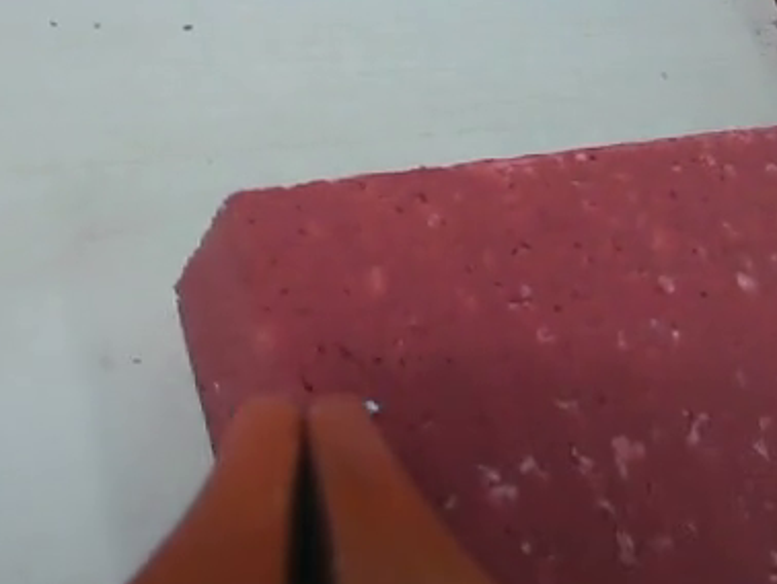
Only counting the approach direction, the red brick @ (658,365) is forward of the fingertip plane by 0.053 m.
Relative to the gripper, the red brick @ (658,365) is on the right.
